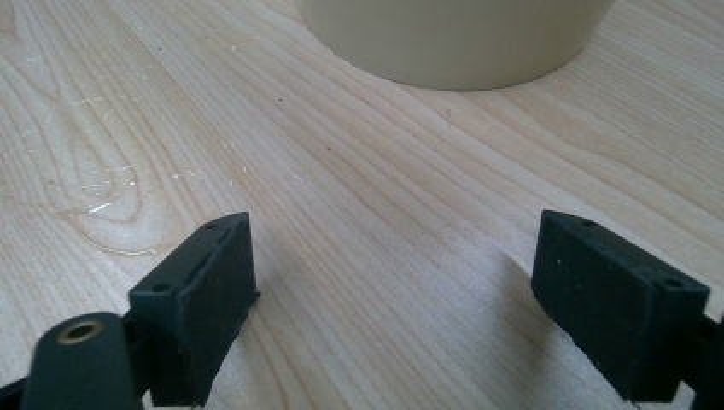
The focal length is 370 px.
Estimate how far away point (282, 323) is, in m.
0.098
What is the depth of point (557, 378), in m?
0.091
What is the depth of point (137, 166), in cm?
12.3
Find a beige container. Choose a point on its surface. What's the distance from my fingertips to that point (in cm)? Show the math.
Where the fingertips would meet: at (390, 226), depth ≈ 11.2 cm
Beige container: at (451, 45), depth ≈ 12.2 cm
Ahead = object depth − fingertip depth = 12.2 − 11.2 = 1.0 cm
Right of the fingertips ≈ 2.1 cm
Down from the fingertips ≈ -5.9 cm
Total distance = √(ahead² + right² + down²) = √(1.0² + 2.1² + (-5.9)²) = 6.3 cm
